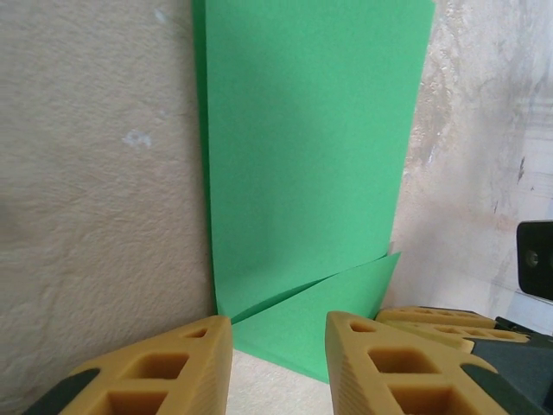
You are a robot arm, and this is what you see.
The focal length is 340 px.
What is the Euclidean distance from the gripper fingertips to the green paper at x=285, y=335?
1) 6.7cm 2) 1.6cm 3) 3.3cm 4) 0.8cm
Answer:
3
